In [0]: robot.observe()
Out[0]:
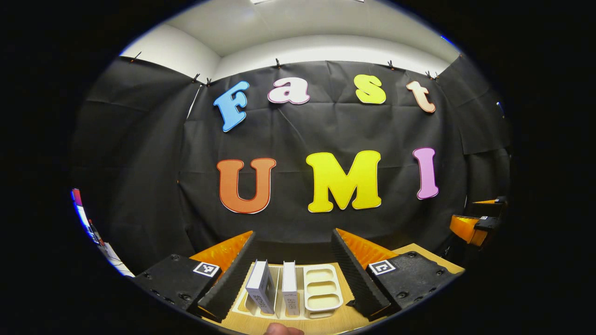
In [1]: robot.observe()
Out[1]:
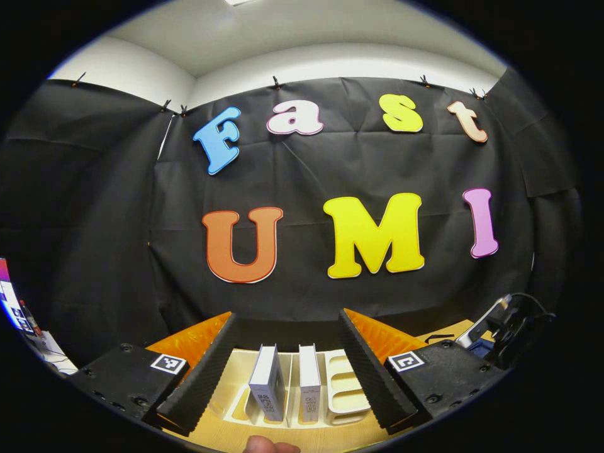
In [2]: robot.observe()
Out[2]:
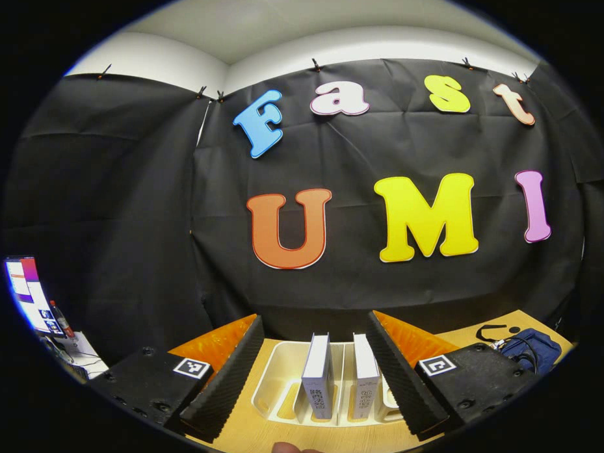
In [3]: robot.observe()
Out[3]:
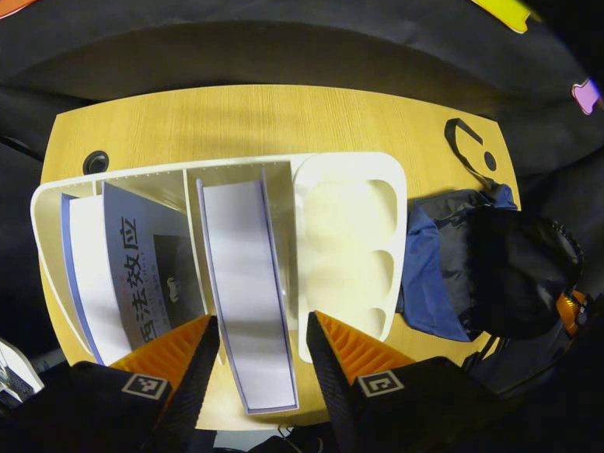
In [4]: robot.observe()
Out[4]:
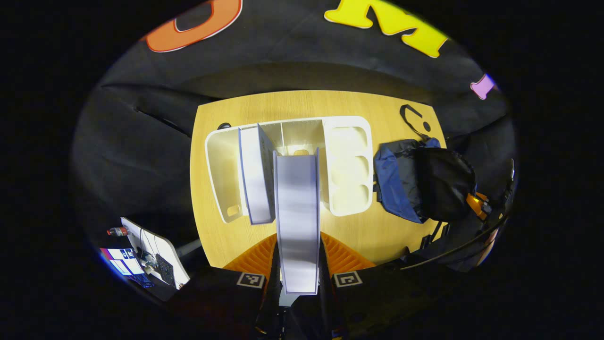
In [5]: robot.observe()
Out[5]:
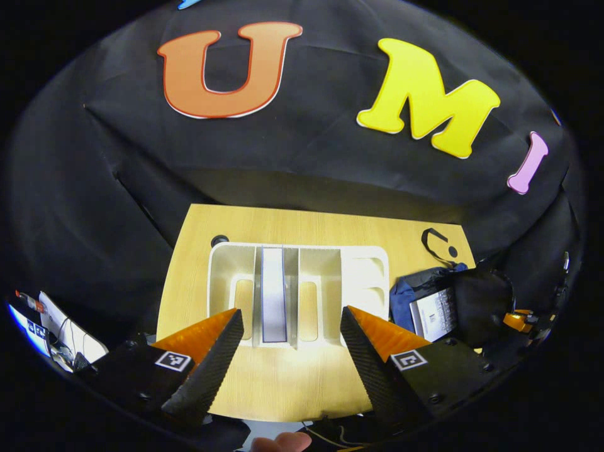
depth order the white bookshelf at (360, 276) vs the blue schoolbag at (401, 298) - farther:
blue schoolbag
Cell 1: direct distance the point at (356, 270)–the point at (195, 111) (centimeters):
108
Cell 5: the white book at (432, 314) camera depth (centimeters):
44
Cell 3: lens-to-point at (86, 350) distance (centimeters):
17
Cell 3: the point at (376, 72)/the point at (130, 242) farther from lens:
point at (376, 72)
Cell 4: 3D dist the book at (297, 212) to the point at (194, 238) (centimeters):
128
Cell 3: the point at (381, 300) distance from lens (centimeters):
22
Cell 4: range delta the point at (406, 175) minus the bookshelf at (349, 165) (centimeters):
15
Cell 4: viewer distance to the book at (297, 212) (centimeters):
12
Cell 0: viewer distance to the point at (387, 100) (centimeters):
62
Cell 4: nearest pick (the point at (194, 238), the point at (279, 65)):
point at (279, 65)
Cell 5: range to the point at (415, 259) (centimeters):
60
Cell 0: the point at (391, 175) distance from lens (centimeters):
60
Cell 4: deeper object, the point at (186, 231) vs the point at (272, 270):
point at (186, 231)
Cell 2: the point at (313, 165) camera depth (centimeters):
65
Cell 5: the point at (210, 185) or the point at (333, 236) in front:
point at (210, 185)
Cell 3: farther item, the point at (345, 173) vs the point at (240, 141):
point at (240, 141)
